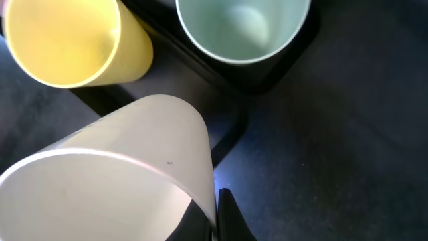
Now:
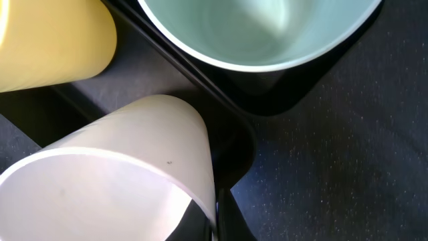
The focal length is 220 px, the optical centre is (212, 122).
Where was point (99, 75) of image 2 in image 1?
[140, 79]
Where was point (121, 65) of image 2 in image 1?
[155, 72]
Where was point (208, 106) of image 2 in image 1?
[217, 97]
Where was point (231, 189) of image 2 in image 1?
[235, 158]
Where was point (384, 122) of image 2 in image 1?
[340, 102]
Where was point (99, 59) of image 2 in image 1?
[144, 67]
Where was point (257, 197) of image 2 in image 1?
[254, 162]
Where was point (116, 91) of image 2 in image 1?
[152, 90]
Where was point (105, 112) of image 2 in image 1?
hidden
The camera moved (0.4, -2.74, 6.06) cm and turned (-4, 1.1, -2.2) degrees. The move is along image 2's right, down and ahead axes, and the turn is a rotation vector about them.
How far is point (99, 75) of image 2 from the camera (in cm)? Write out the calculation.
Same point in image 1: (140, 79)
Lens distortion: small
Corrected for the turn = (140, 79) rotated by (4, -1.1, 2.2) degrees = (136, 60)
Disparity in x = 136 - 99 = 37 px
Pixels from centre = 136 - 212 = -76 px
Depth = (focal length * move right - pixels from centre * move ahead) / disparity = (220 * 0.4 - (-76) * 6.06) / 37 = (88 - (-460.56)) / 37 = 548.56 / 37 = 14.8 cm
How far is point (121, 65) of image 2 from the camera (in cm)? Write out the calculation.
Same point in image 1: (155, 72)
Lens distortion: small
Corrected for the turn = (155, 72) rotated by (4, -1.1, 2.2) degrees = (152, 53)
Disparity in x = 152 - 121 = 31 px
Pixels from centre = 152 - 212 = -60 px
Depth = (focal length * move right - pixels from centre * move ahead) / disparity = (220 * 0.4 - (-60) * 6.06) / 31 = (88 - (-363.6)) / 31 = 451.6 / 31 = 14.6 cm
